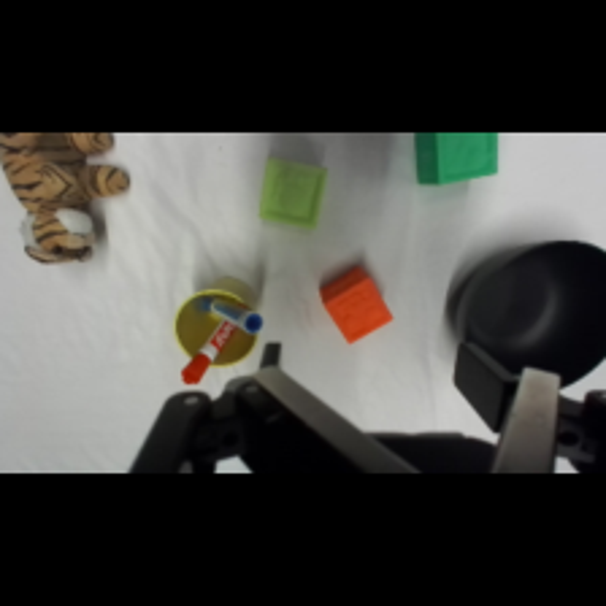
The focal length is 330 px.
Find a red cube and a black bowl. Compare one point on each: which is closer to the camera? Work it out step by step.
Red cube: at (355, 301), depth ≈ 34.4 cm
Black bowl: at (534, 315), depth ≈ 40.5 cm
Depths: 34.4 < 40.5
Answer: red cube
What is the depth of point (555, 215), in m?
0.372
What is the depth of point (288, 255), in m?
0.373
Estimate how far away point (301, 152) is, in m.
0.336
